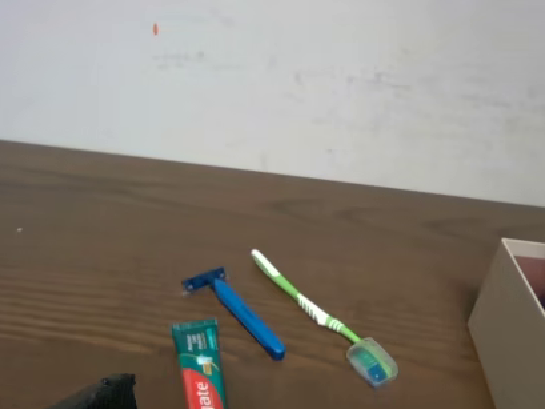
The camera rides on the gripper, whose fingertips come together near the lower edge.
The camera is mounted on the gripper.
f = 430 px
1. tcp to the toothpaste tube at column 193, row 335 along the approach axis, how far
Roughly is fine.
18 centimeters
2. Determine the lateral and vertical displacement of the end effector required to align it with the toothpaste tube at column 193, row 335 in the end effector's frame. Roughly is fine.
left: 10 centimeters and down: 13 centimeters
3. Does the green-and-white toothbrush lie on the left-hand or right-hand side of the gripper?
right
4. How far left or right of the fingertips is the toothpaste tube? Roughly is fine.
left: 10 centimeters
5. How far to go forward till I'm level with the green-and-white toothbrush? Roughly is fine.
18 centimeters
